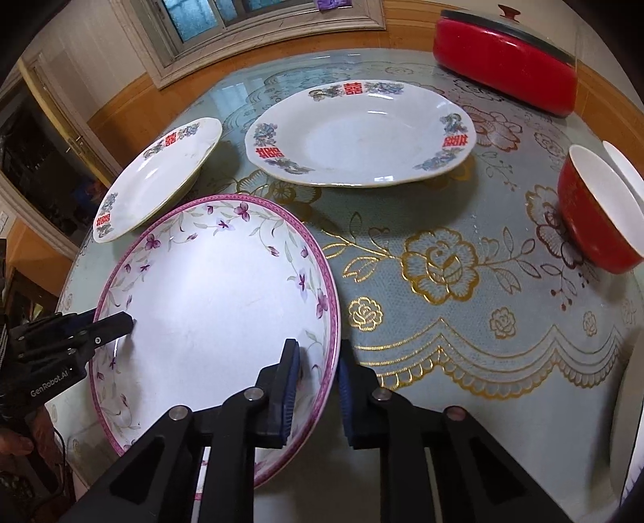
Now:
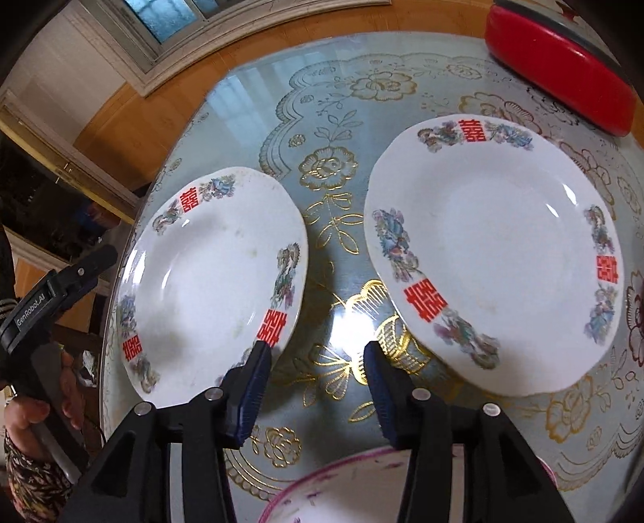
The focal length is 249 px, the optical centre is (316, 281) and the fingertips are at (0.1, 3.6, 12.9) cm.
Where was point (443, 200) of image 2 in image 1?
[317, 126]
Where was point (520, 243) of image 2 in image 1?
[370, 141]
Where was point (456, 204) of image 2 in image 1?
[324, 126]
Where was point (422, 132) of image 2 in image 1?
[313, 91]
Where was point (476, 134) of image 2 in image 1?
[355, 90]
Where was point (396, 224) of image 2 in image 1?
[270, 128]
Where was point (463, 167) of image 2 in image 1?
[339, 109]
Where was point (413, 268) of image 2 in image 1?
[269, 143]
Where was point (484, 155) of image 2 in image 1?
[358, 101]
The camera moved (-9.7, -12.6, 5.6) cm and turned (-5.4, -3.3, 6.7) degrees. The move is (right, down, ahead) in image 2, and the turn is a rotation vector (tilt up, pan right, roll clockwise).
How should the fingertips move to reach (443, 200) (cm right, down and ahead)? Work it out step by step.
In image 1: (317, 126)
Lens distortion: too large to triangulate
Depth ≈ 15.1 cm
Right of the camera ≈ 8.9 cm
Down from the camera ≈ -5.7 cm
Offset = (right, down, depth) - fingertips = (8.9, -5.7, 15.1) - (0.1, 3.6, 12.9) = (8.8, -9.3, 2.2) cm
Between the fingers? no
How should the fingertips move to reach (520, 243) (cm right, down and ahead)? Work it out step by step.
In image 1: (370, 141)
Lens distortion: too large to triangulate
Depth ≈ 12.6 cm
Right of the camera ≈ 13.9 cm
Down from the camera ≈ -2.5 cm
Offset = (right, down, depth) - fingertips = (13.9, -2.5, 12.6) - (0.1, 3.6, 12.9) = (13.8, -6.1, -0.3) cm
Between the fingers? no
